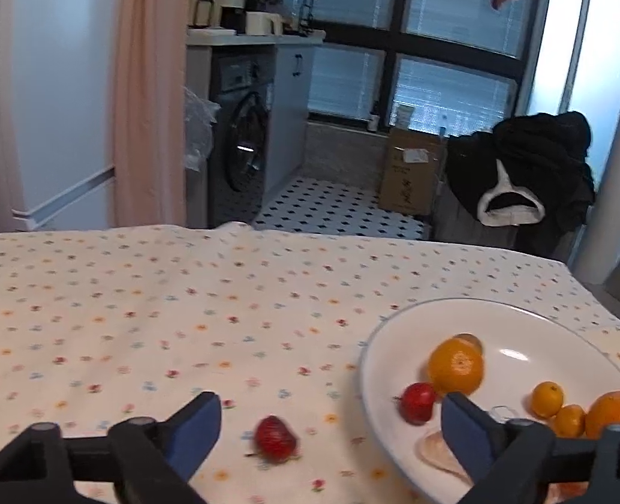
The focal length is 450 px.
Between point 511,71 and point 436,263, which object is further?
point 511,71

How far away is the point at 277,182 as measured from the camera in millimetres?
2499

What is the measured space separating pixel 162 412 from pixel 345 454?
0.376ft

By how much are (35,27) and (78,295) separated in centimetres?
69.8

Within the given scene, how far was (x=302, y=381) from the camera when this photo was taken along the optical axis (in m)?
0.291

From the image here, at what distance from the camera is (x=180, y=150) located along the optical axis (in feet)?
4.101

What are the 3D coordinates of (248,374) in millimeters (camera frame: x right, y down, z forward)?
(-42, 81, 289)

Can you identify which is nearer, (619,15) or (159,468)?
(159,468)

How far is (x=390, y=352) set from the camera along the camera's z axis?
28.2 cm

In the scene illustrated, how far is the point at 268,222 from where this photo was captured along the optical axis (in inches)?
87.26

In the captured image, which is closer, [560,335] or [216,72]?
[560,335]

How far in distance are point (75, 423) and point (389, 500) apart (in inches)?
7.50

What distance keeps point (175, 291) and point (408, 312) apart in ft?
0.613

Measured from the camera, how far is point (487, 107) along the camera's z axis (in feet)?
8.318

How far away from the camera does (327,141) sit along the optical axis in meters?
2.784

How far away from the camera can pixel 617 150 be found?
1.037 m

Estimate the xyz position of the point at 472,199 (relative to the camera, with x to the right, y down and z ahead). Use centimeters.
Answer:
(43.0, -14.6, 113.6)
